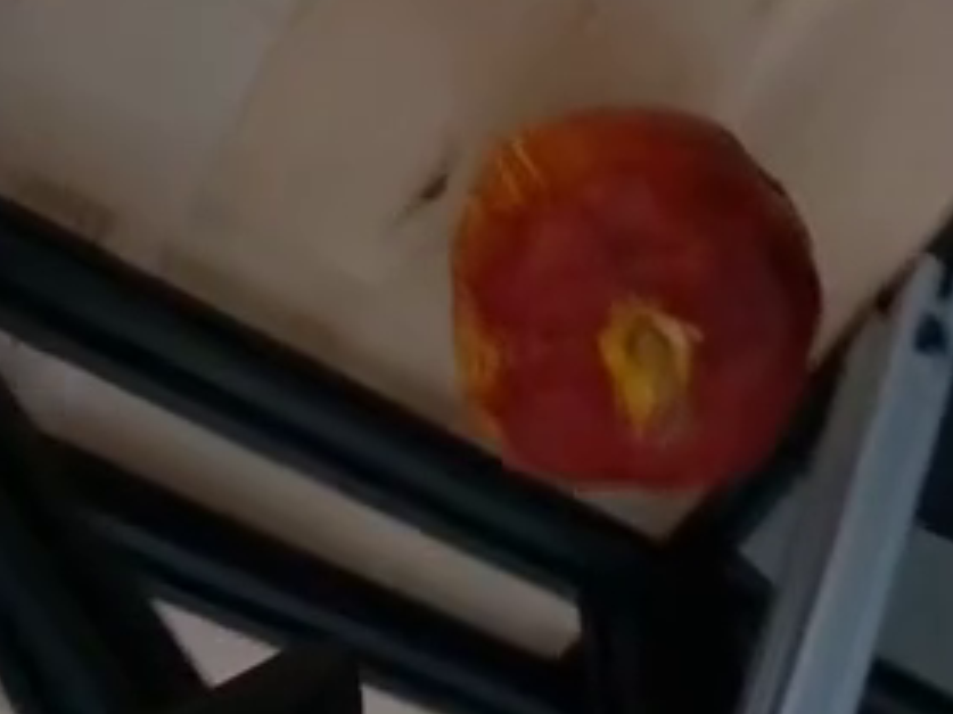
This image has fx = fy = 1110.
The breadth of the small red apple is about 0.070 meters.
